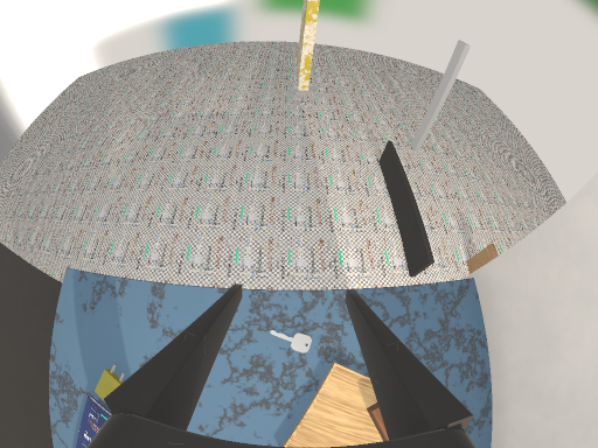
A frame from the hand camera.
Query: Between the point at (x=120, y=217) and the tray at (x=338, y=413), what's closest to the camera?
Result: the tray at (x=338, y=413)
Query: How much distance separates the camera from the plug at (x=108, y=382)?
Result: 7.7 inches
Query: which is deeper the key at (x=296, y=341) or the point at (x=231, y=198)
Result: the point at (x=231, y=198)
